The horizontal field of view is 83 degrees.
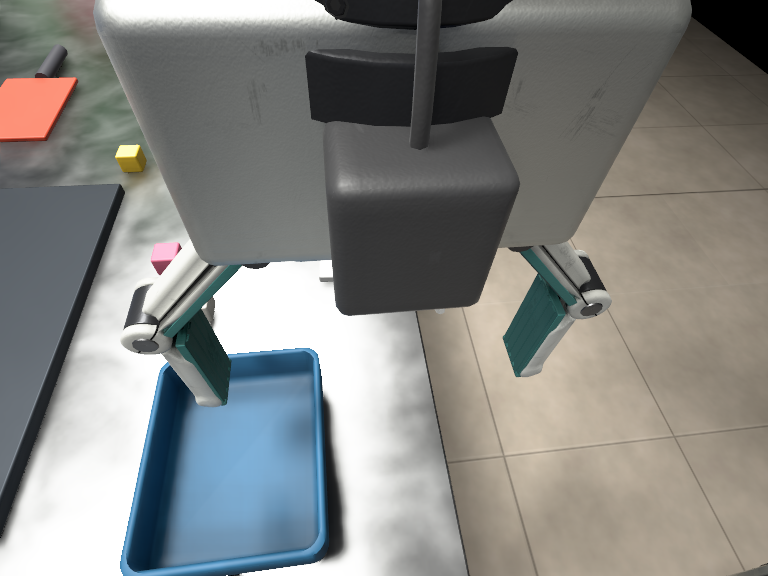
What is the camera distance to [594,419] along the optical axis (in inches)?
48.97

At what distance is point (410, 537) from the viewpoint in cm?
25.3

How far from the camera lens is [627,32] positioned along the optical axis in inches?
2.86

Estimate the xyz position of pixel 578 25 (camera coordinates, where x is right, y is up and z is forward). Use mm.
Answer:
(32, 43, 71)

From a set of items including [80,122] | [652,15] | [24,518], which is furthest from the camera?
[80,122]

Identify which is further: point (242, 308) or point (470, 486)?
point (470, 486)

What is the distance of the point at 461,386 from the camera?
1289mm

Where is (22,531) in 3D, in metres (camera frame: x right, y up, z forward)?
(-0.205, -0.138, 0.247)

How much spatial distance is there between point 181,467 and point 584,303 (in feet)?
0.81

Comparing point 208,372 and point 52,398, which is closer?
point 208,372

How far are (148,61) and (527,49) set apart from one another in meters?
0.06

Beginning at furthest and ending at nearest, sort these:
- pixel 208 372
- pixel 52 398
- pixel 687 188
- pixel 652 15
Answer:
pixel 687 188 > pixel 52 398 > pixel 208 372 > pixel 652 15

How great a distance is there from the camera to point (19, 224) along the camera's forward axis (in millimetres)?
374

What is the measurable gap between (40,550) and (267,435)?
5.21 inches

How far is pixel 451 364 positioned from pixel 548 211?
1.26m

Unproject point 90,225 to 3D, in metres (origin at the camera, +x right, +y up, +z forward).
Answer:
(-0.255, 0.054, 0.377)

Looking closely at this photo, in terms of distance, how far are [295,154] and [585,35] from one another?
0.178ft

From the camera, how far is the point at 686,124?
2.23 metres

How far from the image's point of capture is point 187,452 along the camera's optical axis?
273 millimetres

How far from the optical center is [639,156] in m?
2.04

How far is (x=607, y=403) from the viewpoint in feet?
4.18

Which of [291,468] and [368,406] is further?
[368,406]

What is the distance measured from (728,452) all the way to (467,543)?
78.6cm
